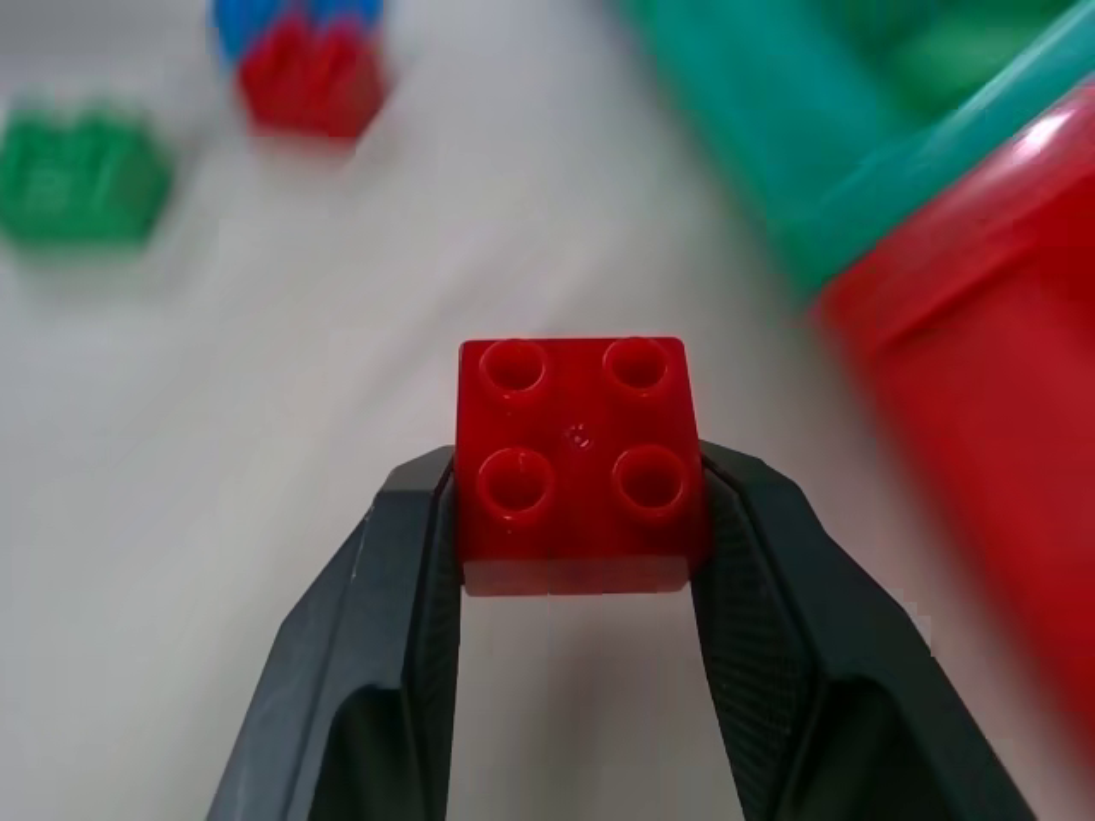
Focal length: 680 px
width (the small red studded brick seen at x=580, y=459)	0.031 m
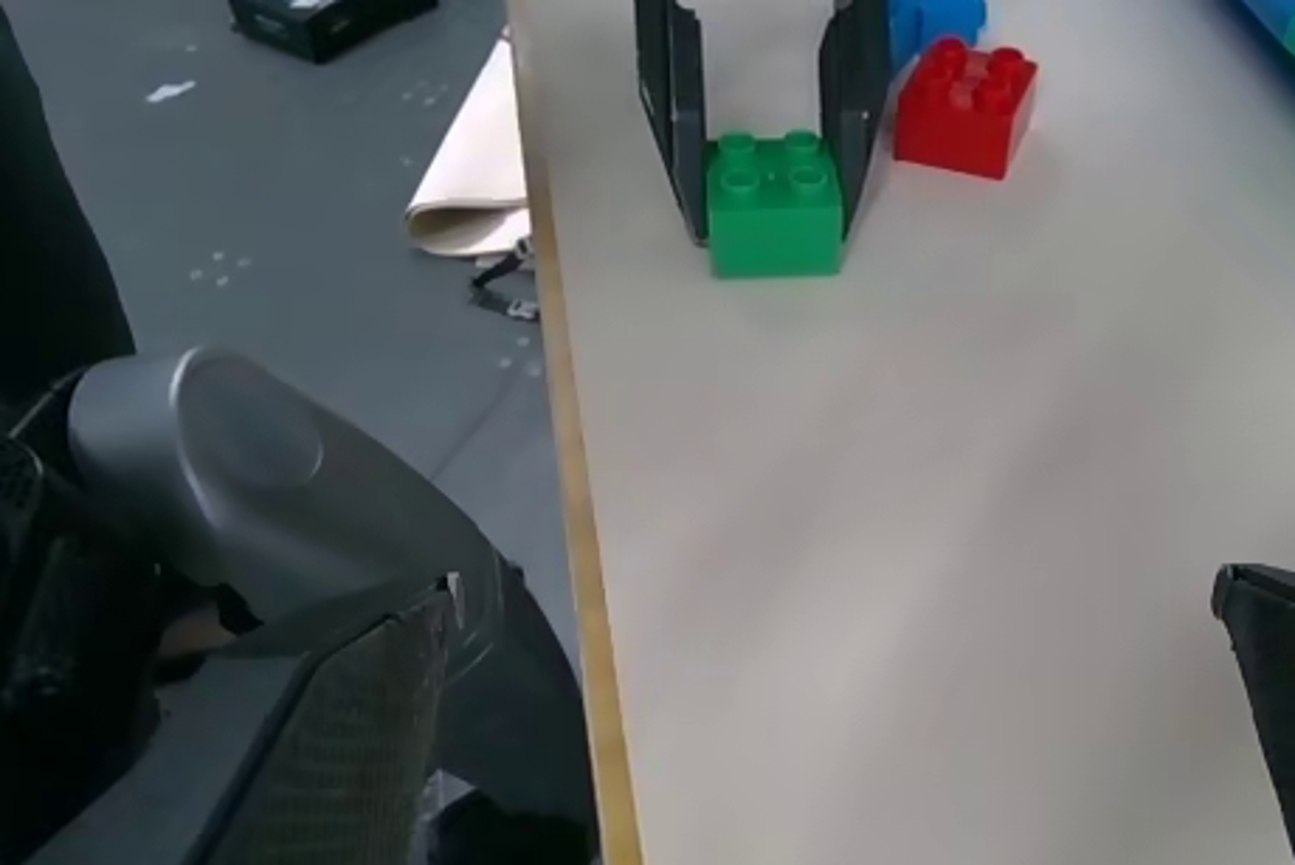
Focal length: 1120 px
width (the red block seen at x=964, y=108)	0.034 m
